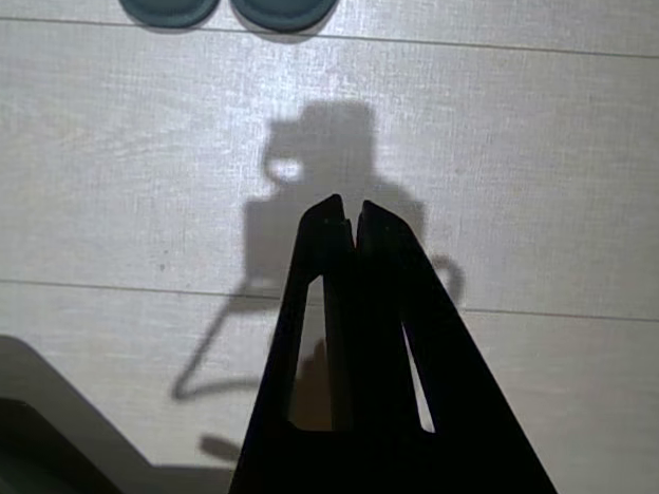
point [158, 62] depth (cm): 49.6
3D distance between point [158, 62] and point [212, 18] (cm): 5.1
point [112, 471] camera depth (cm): 54.0
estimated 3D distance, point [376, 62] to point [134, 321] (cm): 26.8
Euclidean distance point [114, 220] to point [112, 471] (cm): 20.3
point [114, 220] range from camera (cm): 51.1
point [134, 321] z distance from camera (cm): 52.3
